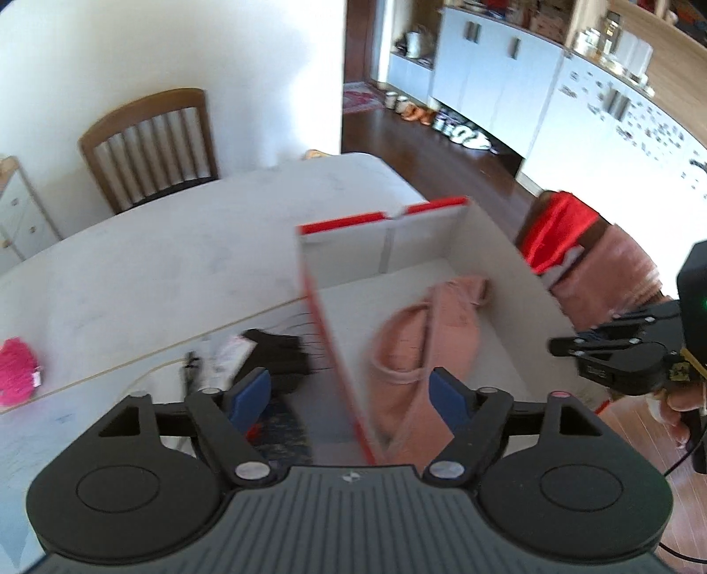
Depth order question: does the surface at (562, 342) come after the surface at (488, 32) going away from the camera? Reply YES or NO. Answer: NO.
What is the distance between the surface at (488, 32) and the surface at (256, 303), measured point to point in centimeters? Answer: Around 224.7 cm, point to point.
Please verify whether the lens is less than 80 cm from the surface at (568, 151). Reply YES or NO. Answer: NO.
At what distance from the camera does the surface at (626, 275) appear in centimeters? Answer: Around 44.0 cm.
